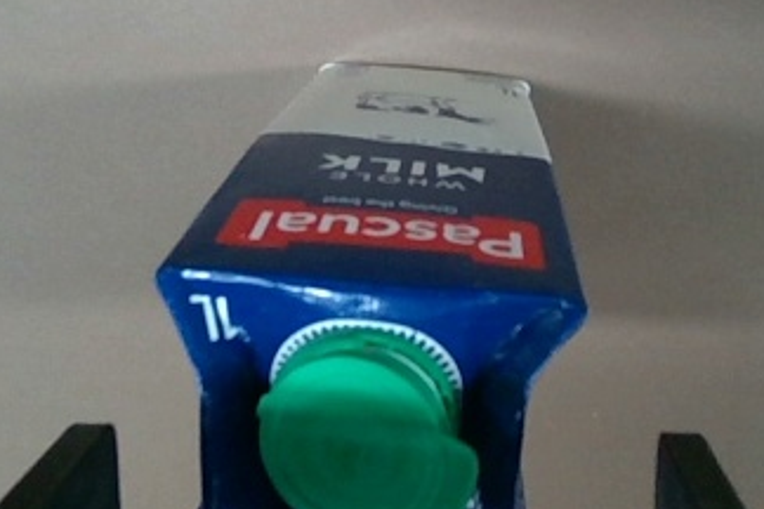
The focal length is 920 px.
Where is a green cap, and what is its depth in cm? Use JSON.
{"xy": [361, 451], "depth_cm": 14.0}
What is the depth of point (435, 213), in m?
0.18
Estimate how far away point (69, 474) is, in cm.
13.0
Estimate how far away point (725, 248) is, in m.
0.35
